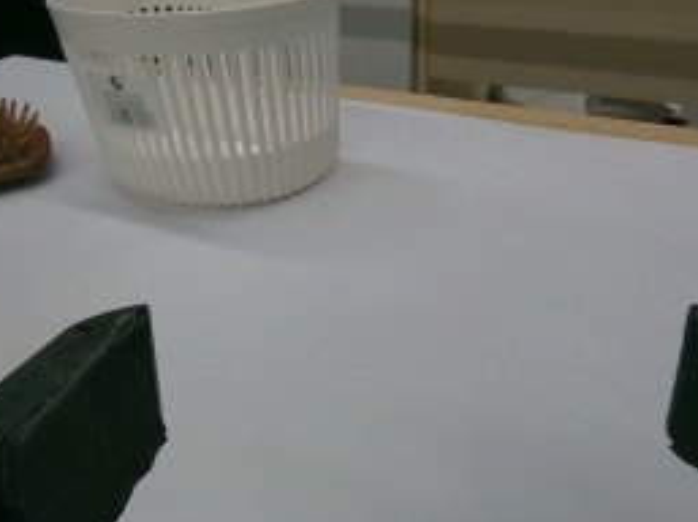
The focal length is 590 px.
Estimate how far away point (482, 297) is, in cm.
24.7
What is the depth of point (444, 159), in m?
0.37
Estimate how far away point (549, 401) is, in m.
0.20
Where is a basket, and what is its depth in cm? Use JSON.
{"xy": [199, 50], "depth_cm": 26.7}
